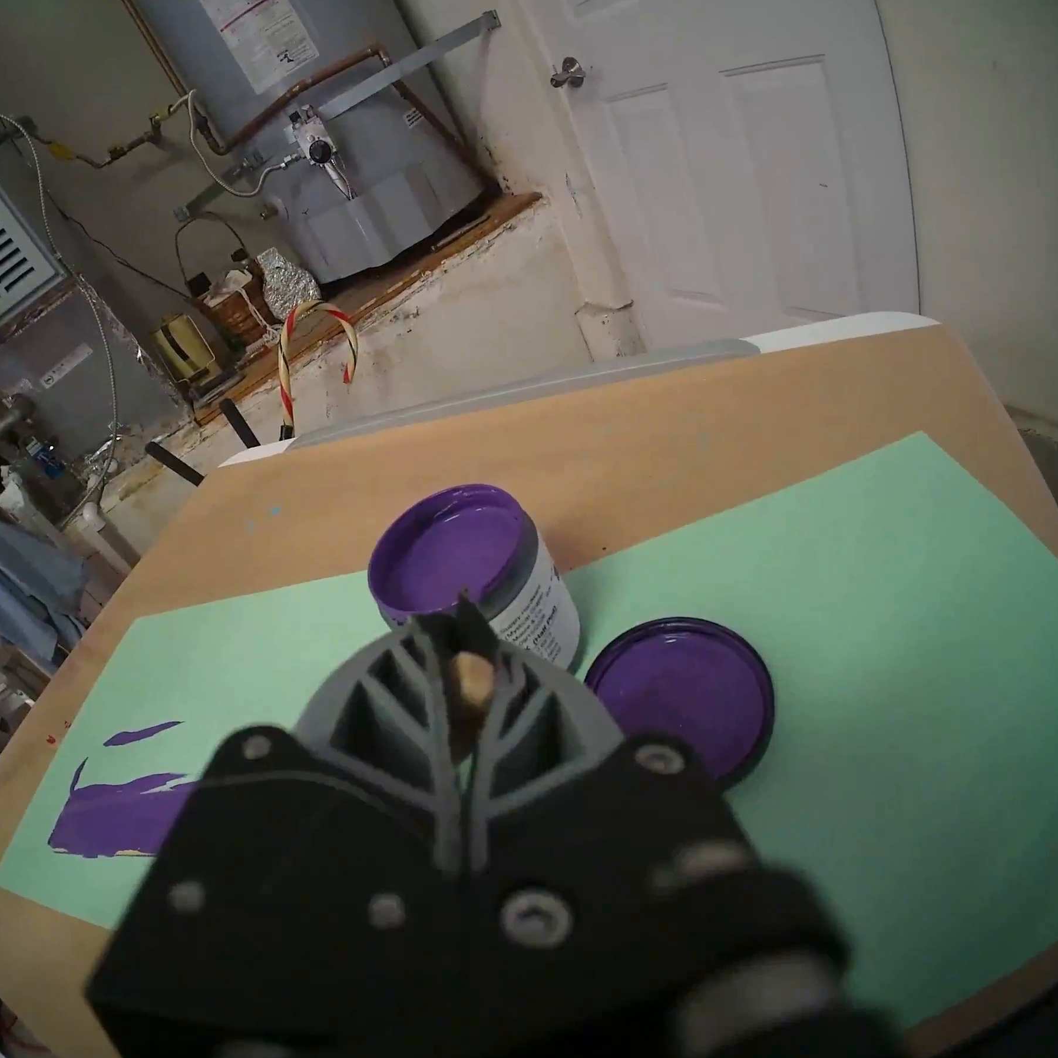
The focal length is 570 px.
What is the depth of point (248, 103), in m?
1.373
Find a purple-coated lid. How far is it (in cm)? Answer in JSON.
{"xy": [683, 677], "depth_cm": 21.7}
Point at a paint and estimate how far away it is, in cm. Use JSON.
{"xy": [468, 539], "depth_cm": 24.2}
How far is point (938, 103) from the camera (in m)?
0.643
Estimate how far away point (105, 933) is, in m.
0.230
